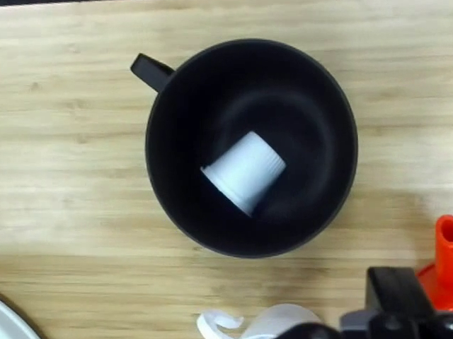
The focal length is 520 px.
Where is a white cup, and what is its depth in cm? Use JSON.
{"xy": [243, 174], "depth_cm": 35.4}
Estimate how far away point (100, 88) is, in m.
0.400
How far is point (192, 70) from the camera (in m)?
0.311
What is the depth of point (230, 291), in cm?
41.3
